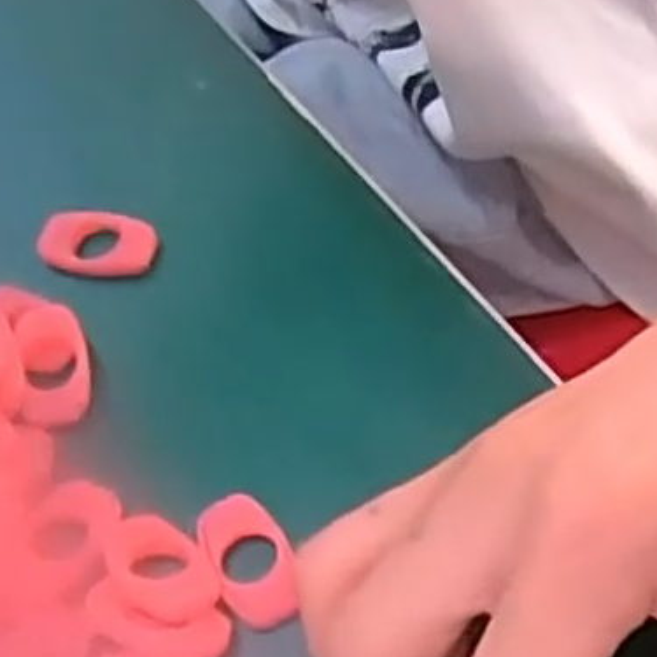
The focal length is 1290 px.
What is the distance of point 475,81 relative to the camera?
1.393 feet

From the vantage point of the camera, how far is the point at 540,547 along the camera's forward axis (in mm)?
220

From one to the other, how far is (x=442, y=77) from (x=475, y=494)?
20.9 cm

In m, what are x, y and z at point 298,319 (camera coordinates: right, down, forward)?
(-0.008, -0.002, 0.354)

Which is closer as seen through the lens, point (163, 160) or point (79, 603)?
point (79, 603)

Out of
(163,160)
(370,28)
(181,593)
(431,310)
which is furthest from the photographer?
(370,28)

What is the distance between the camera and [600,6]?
438 millimetres

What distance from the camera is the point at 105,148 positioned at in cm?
41.4

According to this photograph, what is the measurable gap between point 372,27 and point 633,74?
0.373 feet

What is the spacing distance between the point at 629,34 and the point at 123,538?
0.263m

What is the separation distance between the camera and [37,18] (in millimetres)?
420

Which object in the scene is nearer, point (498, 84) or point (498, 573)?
point (498, 573)

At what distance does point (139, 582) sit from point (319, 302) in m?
0.095

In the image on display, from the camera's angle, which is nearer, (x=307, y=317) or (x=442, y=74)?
(x=307, y=317)

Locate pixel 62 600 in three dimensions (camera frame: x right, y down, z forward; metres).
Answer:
(-0.060, 0.061, 0.297)

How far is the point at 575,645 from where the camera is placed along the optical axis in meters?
0.222

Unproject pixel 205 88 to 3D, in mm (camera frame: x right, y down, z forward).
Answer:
(-38, -74, 401)

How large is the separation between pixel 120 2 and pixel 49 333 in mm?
128

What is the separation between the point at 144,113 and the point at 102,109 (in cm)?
1.6

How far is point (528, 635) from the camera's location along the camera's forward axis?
0.722 ft

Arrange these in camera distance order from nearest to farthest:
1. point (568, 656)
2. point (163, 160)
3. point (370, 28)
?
point (568, 656) → point (163, 160) → point (370, 28)

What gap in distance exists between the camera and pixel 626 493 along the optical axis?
0.224 meters

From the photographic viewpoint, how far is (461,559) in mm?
241
